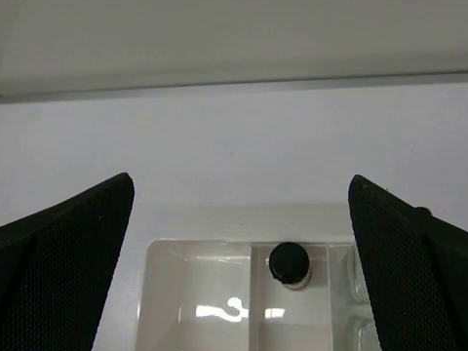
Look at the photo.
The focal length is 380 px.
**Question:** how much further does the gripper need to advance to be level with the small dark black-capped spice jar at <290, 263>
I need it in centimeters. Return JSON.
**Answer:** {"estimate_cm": 6.6}

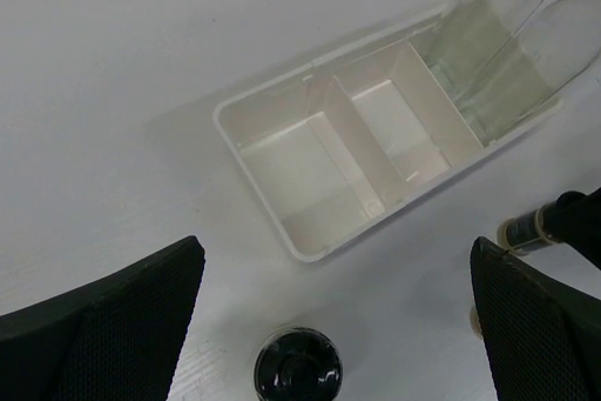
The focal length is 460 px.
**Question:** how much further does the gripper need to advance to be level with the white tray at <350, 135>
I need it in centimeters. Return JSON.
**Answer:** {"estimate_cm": 24.2}

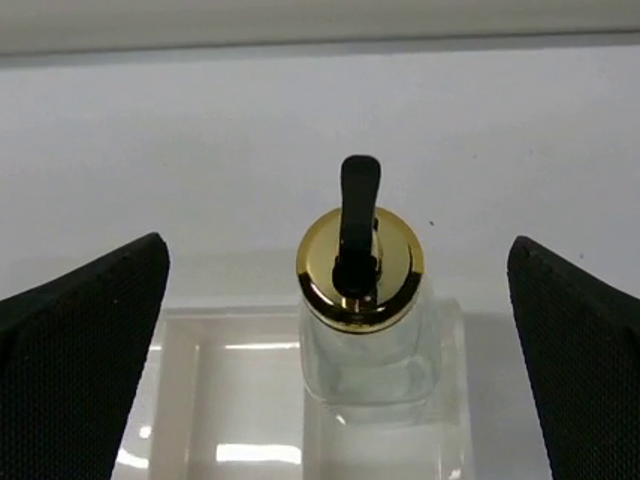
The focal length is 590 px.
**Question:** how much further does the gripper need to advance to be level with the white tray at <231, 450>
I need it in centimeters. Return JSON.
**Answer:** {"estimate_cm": 2.6}

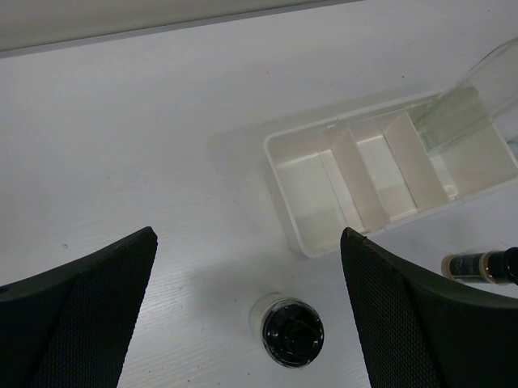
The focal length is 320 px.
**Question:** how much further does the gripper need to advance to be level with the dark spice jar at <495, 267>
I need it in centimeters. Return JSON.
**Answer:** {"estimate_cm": 8.2}

